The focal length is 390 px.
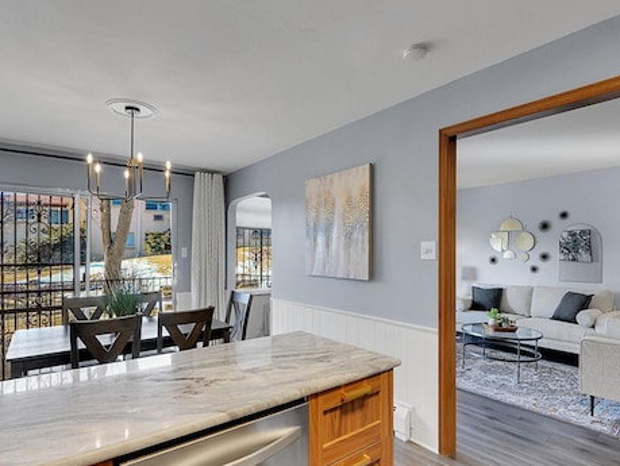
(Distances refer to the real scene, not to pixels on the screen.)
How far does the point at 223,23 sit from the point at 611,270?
578 cm

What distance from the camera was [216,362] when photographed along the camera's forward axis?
1.50 meters

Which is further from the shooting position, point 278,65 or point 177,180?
point 177,180

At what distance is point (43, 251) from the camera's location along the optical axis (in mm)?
4308

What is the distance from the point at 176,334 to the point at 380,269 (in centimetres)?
162

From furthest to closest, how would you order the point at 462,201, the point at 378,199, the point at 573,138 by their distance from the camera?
the point at 462,201 > the point at 573,138 > the point at 378,199

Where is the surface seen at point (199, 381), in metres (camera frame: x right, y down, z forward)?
(-0.37, 0.50, 1.28)

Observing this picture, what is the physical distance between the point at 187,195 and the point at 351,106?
2966 mm

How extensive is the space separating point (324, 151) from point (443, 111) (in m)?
1.33

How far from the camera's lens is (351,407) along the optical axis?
1360 millimetres

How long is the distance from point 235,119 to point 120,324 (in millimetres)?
1930

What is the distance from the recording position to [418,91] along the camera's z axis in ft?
9.31

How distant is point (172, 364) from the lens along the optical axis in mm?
1478

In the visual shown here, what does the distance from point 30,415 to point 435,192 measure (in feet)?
8.13

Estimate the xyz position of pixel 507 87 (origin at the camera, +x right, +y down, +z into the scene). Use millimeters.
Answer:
(1163, -857, 2389)

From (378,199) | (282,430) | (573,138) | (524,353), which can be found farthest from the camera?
(524,353)

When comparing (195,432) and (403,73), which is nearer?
(195,432)

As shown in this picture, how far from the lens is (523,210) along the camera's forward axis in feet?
20.8

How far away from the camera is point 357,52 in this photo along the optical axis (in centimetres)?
228

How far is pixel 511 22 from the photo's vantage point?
6.58 feet

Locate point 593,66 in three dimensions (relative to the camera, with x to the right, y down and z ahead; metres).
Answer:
(1.41, -0.82, 2.03)

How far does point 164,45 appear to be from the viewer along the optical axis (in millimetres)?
2161

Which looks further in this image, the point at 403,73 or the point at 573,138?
the point at 573,138
